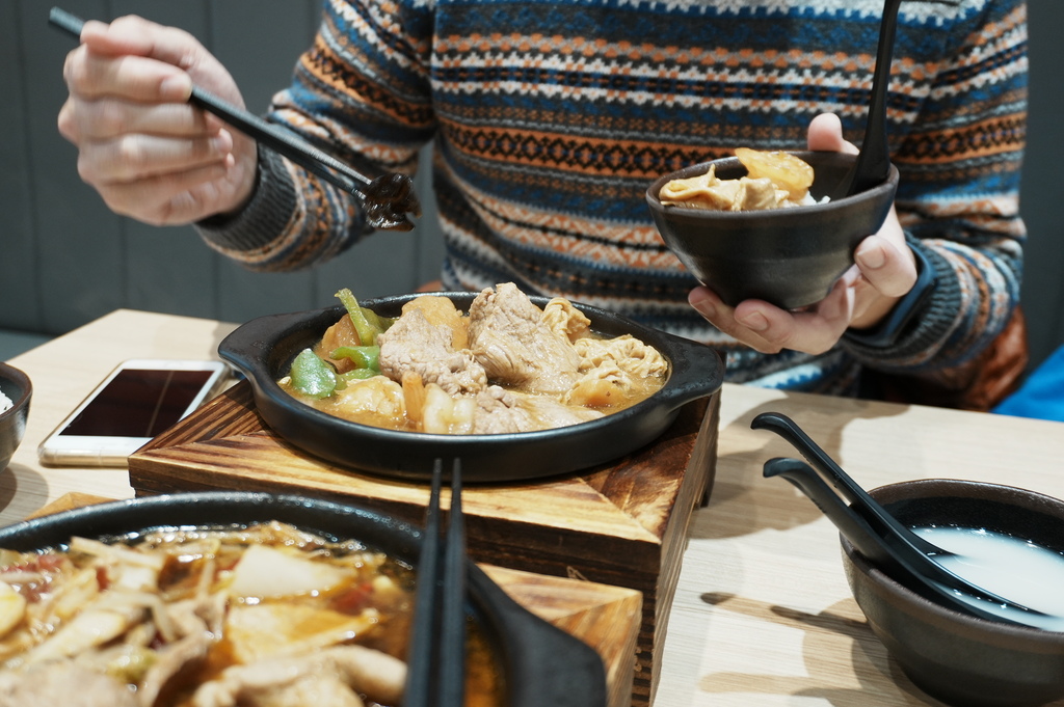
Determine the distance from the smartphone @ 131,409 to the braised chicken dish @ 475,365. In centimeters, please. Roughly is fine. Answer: 20
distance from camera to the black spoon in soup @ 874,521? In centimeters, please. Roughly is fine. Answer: 46
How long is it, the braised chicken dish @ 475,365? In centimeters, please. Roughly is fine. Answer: 17
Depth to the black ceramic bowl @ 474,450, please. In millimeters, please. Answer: 456
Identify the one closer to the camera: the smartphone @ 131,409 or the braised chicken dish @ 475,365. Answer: braised chicken dish
